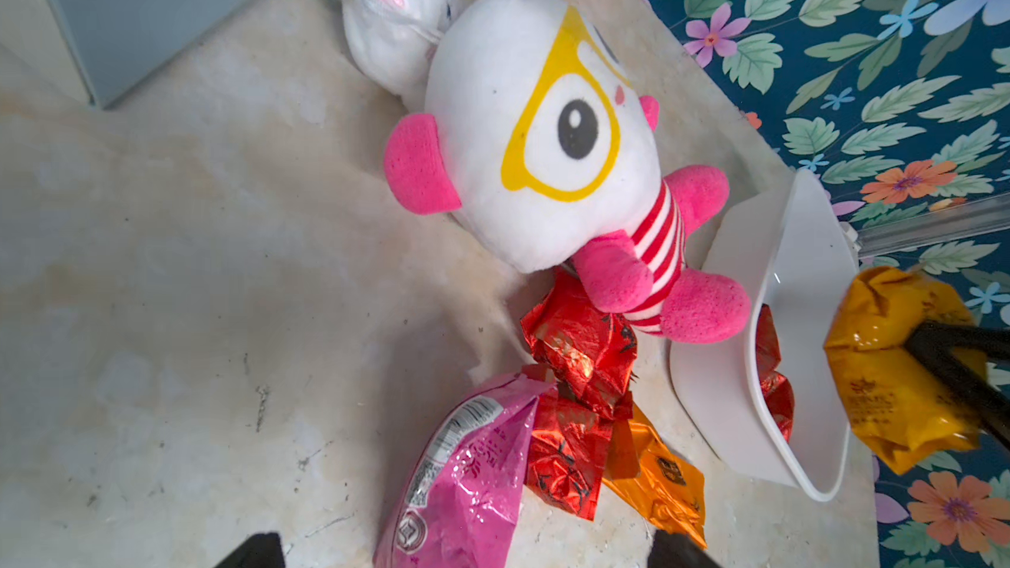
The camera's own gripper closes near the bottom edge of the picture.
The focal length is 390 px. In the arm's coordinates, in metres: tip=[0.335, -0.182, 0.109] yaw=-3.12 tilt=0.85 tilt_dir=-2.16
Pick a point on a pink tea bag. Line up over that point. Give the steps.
Pink tea bag: pixel (452, 464)
Spot straight below the gripper: (356, 490)
Offset right in the picture ~ 0.026 m
Offset up in the picture ~ 0.011 m
Picture right, in the arm's axes = (cos(yaw), sin(yaw)) = (cos(-3.12), sin(-3.12)) = (-1.000, -0.022)
Picture up, in the arm's axes = (-sin(yaw), cos(yaw)) = (0.022, -1.000)
Move = offset right * picture right + offset up * picture up = 0.026 * (-1.000, -0.022) + 0.011 * (0.022, -1.000) = (-0.026, -0.012) m
Goal = tip + move = (0.335, -0.182) + (-0.026, -0.012) = (0.309, -0.194) m
Length of the move = sqrt((-0.026)**2 + (-0.012)**2) = 0.029 m
Lined up already (within 0.02 m)? 0.029 >= 0.02, so no
